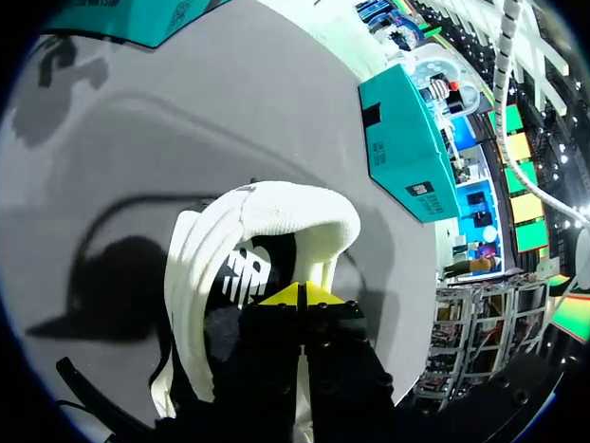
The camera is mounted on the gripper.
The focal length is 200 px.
Pixel [475, 207] closer than 1000 centimeters to the lens? (Y/N) Y
what depth is pixel [257, 173] at 20.0 centimeters
Identify whichever of pixel [458, 112] and pixel [129, 185] lies farther from the camera. pixel [458, 112]
Can you estimate how far pixel [341, 269] is from pixel [458, 112]? 626.5 centimeters
Could you estimate how far pixel [341, 269] is from the camera? 26.1 centimeters
So how far away from us is pixel [262, 158] in this picture? 20.6 centimeters
How far does the camera sit from pixel [433, 336]? 150.7 centimeters
